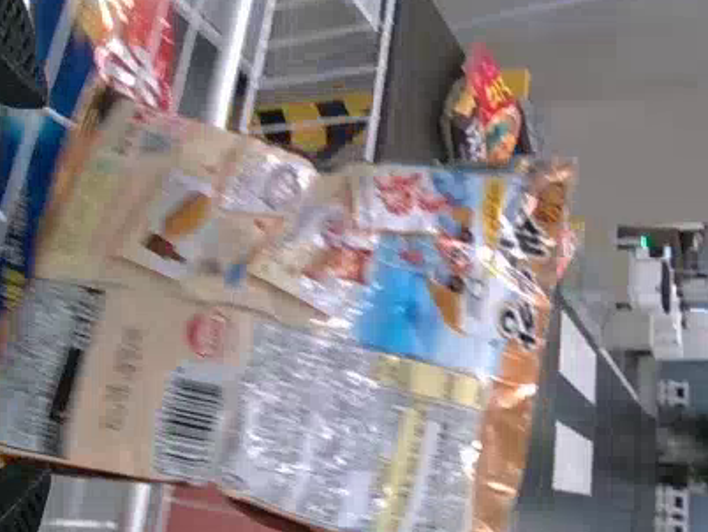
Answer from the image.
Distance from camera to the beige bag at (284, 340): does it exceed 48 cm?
No.
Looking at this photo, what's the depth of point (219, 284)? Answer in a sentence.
Seen from the camera, point (219, 284) lies at a depth of 23.2 cm.
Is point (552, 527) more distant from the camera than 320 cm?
Yes.
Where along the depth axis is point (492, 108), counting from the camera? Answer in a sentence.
The distance between the lens and point (492, 108) is 126.3 cm.
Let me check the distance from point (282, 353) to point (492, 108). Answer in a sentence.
A string stretched from point (282, 353) to point (492, 108) would measure 111.7 cm.
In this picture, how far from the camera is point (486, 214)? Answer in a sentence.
The camera sees point (486, 214) at a depth of 25.2 cm.
